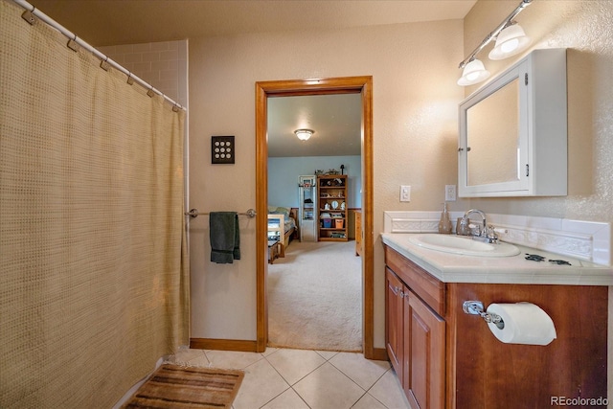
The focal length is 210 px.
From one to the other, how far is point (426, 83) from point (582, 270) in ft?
4.36

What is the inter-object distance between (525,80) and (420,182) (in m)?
0.70

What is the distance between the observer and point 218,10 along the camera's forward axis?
1.39m

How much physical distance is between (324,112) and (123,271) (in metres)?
2.90

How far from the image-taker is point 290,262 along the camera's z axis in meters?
3.84

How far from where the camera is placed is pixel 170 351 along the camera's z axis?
1.41 meters

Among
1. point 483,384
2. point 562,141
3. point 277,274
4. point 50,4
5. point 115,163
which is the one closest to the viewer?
point 483,384

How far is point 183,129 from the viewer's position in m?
1.56

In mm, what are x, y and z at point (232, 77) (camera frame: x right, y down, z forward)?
(-563, -966, 1596)

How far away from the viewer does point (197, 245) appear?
63.7 inches

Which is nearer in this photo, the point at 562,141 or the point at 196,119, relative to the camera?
the point at 562,141

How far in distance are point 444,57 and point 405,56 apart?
0.27 metres

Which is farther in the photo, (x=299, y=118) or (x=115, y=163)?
(x=299, y=118)

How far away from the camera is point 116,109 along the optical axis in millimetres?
1070

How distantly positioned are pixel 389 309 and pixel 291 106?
8.68 feet

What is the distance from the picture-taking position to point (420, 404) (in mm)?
933

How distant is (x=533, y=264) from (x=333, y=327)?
1540mm

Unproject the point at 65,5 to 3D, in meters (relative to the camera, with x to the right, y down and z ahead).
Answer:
(-1.53, -1.27, 1.34)

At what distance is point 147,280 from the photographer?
129cm

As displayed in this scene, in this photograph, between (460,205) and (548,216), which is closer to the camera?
(548,216)

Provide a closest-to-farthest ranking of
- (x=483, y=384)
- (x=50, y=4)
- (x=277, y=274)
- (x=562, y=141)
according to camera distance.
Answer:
1. (x=483, y=384)
2. (x=562, y=141)
3. (x=50, y=4)
4. (x=277, y=274)

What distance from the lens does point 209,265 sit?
5.29 feet

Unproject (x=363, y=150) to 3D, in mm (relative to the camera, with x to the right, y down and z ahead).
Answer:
(421, -396, 1555)
